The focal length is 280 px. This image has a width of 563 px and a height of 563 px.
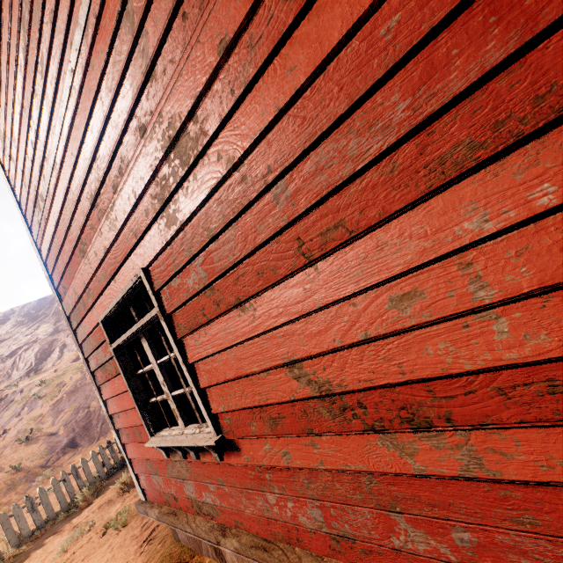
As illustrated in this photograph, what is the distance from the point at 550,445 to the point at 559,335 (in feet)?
1.30

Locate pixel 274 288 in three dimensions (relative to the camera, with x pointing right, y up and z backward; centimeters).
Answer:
(-4, -4, -153)

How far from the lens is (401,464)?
129cm

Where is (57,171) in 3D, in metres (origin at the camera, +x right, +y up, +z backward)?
(-2.34, 1.15, -2.94)

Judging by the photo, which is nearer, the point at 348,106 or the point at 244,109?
the point at 348,106

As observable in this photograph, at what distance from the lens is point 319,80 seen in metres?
1.12

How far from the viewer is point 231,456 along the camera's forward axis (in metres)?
2.20

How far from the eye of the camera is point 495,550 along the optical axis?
1133 mm

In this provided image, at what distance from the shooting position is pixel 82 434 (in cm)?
1358

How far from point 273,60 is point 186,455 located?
3.13 metres

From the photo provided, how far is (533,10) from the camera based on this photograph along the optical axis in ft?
2.41

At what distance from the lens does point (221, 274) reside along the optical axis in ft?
5.71

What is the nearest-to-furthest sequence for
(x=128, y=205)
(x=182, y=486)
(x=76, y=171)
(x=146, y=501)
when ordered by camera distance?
1. (x=128, y=205)
2. (x=76, y=171)
3. (x=182, y=486)
4. (x=146, y=501)

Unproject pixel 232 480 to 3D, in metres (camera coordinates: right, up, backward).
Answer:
(-0.39, -1.61, -2.28)

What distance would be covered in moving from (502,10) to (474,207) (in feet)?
1.71

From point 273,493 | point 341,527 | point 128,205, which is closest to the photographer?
point 341,527

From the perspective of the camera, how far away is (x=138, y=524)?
188 inches

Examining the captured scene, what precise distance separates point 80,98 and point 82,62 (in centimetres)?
28

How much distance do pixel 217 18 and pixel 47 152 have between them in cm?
282

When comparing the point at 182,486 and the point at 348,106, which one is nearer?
the point at 348,106

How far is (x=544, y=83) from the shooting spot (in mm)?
754

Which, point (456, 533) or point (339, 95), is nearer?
point (339, 95)

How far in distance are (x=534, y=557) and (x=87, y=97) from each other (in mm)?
3699
